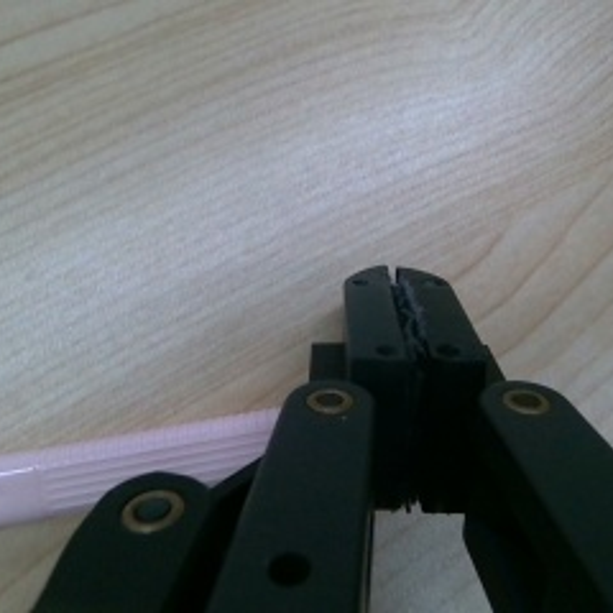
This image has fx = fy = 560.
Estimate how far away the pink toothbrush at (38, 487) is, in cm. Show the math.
Real span ≈ 1.2 cm
Endpoints: (32, 453), (43, 516)
Apparent span = √((43 - 32)² + (516 - 453)²) = 64 px
Depth = focal length · real span / apparent span = 560 · 1.2 / 64 = 10.5 cm
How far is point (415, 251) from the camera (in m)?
0.11
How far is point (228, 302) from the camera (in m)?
0.11
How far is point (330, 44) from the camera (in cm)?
11.6
